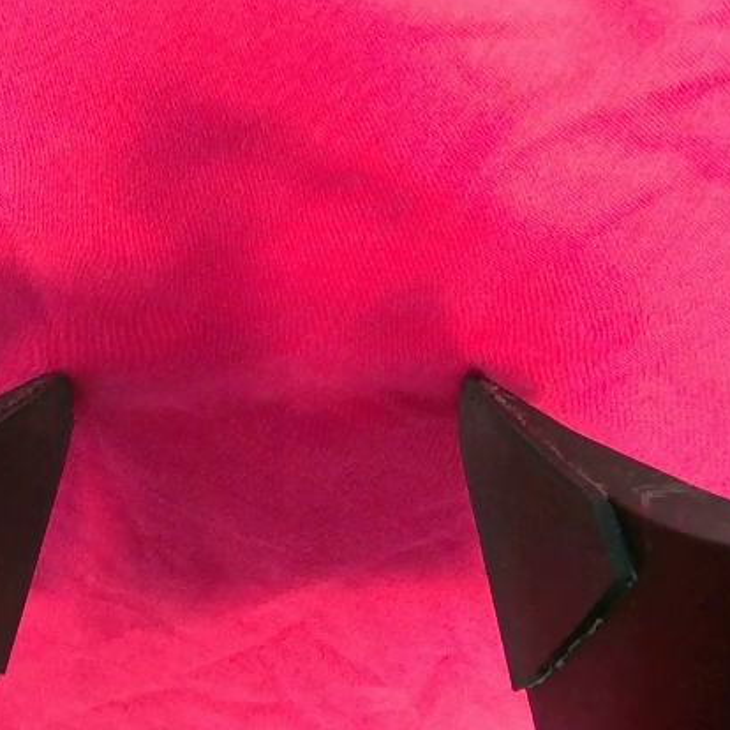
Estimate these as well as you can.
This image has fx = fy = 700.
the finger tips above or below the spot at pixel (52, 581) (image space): above
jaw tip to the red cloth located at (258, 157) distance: 0.05m
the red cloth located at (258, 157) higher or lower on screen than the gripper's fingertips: higher
